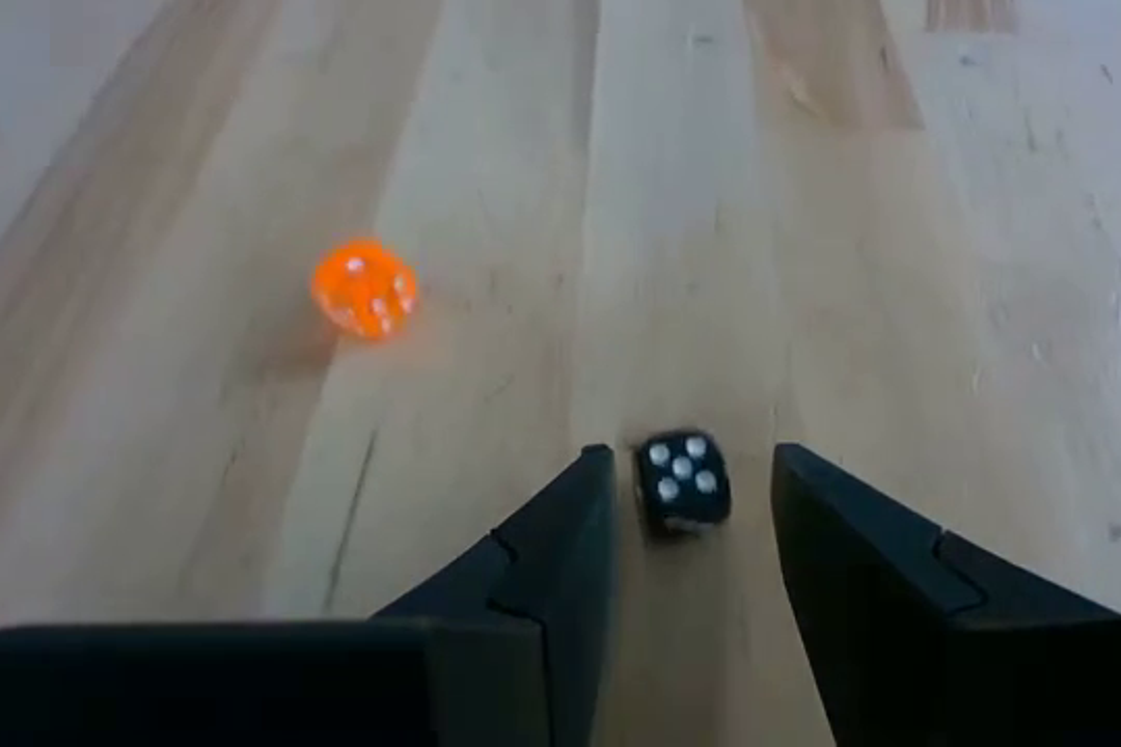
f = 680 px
Question: How far should the jaws open to grab the tiny orange die at column 364, row 281?
A) 31 mm B) 18 mm
Answer: B) 18 mm

Question: I need the width of the small black die at column 677, row 457.
Answer: 14 mm.

Question: Estimate the camera's range to the small black die at column 677, row 457.
A) 211 mm B) 817 mm C) 415 mm D) 107 mm
Answer: D) 107 mm

